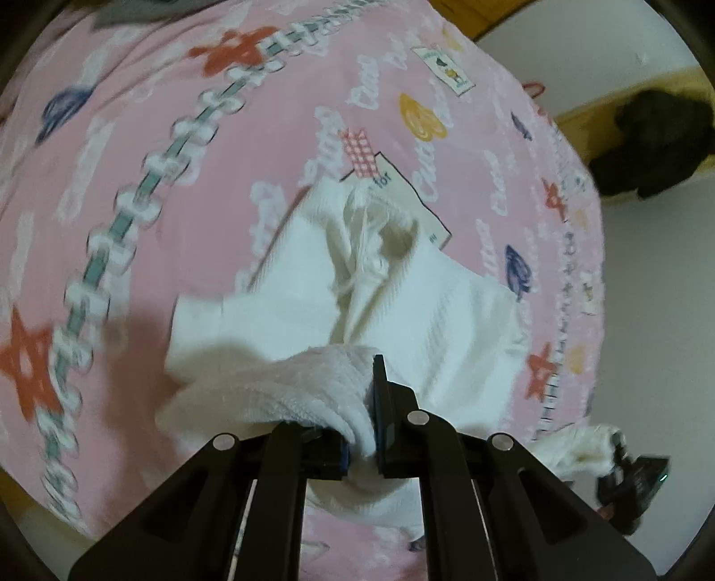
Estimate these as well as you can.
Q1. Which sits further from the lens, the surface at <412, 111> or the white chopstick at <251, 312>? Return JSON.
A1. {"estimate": null}

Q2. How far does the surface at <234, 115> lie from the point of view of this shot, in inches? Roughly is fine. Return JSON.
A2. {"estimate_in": 12}

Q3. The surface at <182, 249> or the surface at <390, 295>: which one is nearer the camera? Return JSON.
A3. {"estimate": "surface at <182, 249>"}

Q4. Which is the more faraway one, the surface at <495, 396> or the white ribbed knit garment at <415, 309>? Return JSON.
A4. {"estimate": "surface at <495, 396>"}

